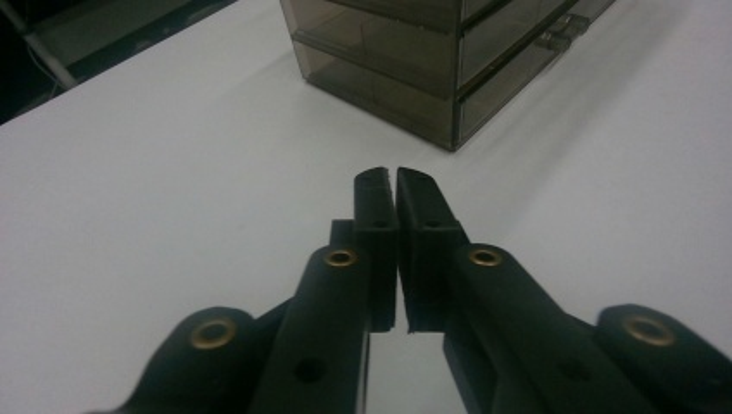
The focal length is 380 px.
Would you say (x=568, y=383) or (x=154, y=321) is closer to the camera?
(x=568, y=383)

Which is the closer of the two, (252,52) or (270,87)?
(270,87)

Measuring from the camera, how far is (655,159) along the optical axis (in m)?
0.19

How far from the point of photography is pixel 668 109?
0.21 meters

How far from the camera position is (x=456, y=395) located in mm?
133

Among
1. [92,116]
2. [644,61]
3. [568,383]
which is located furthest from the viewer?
[92,116]

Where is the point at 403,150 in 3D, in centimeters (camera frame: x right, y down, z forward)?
(2.2, -3.2, 21.6)

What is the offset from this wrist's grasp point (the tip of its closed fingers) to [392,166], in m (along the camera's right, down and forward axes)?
(0.005, -0.029, 0.097)

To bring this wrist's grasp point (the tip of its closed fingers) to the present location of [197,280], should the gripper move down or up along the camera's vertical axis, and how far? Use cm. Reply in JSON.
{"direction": "down", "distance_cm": 2.9}

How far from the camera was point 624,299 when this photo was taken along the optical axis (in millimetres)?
147

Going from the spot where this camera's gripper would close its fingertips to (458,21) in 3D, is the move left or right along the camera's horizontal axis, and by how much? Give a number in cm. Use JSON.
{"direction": "right", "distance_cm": 2.8}

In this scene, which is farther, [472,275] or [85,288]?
[85,288]

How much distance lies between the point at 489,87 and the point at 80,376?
0.774 ft

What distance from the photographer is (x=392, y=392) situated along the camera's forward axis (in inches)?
5.37

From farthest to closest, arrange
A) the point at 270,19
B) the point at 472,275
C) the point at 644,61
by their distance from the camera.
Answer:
the point at 270,19 > the point at 644,61 > the point at 472,275

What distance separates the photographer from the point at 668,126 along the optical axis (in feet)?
0.66

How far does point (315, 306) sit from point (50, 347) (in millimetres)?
174

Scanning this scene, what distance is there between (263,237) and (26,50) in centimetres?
167.5

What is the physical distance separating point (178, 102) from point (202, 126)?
0.04 m

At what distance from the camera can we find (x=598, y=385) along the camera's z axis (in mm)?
47

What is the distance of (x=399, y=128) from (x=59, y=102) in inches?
11.36

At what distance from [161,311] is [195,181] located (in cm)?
8.3

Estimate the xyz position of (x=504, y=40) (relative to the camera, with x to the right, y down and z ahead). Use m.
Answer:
(0.072, -0.085, 0.190)

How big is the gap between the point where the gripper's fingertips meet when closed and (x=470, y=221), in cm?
7.8

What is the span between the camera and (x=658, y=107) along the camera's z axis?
0.21 metres

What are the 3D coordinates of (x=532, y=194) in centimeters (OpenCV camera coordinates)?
(8.4, -0.6, 18.5)

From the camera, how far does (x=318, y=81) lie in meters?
0.26
